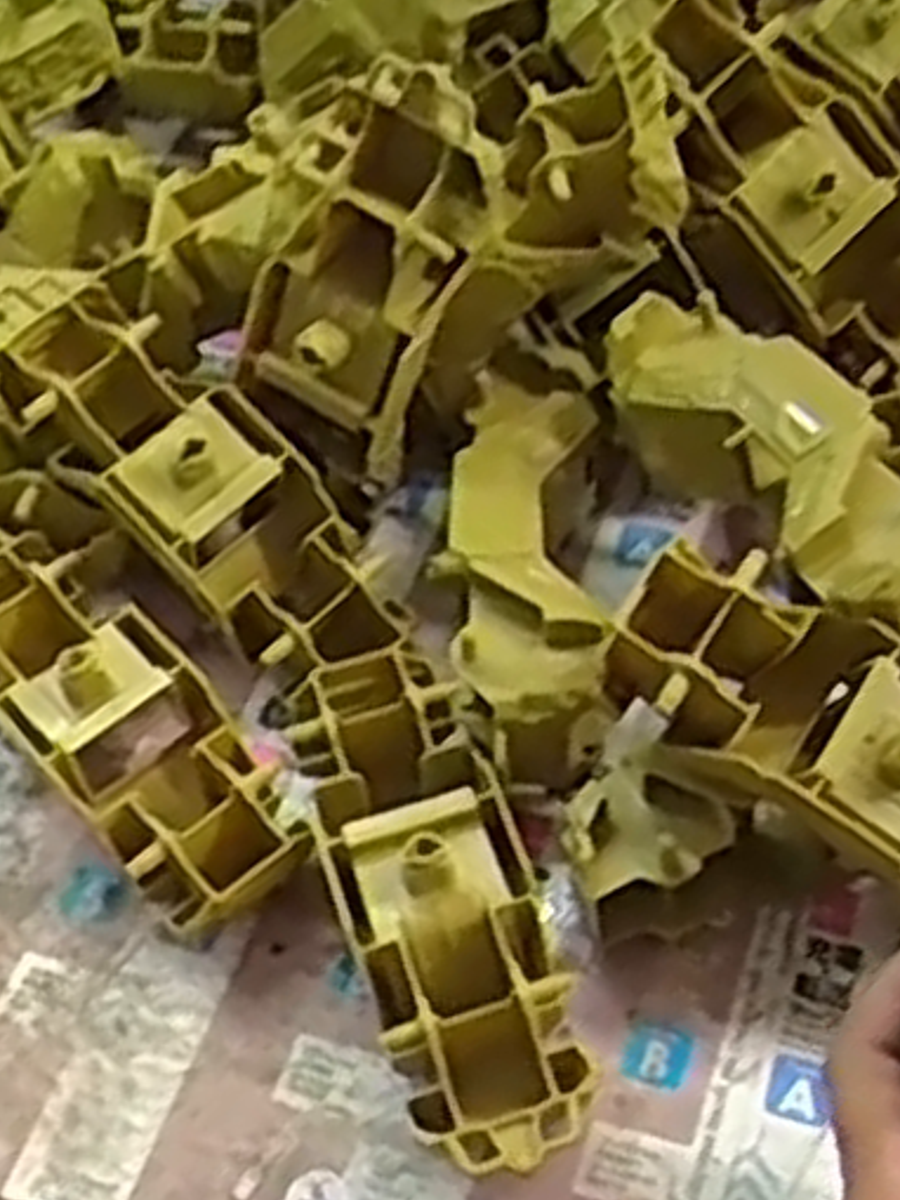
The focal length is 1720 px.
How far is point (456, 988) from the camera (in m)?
0.483
